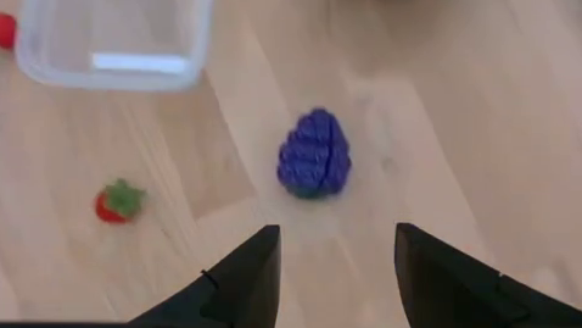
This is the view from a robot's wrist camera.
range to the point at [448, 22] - 30.4 centimetres
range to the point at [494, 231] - 27.9 centimetres
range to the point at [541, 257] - 27.5 centimetres
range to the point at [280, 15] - 31.1 centimetres
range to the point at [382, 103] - 29.7 centimetres
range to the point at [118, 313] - 28.0 centimetres
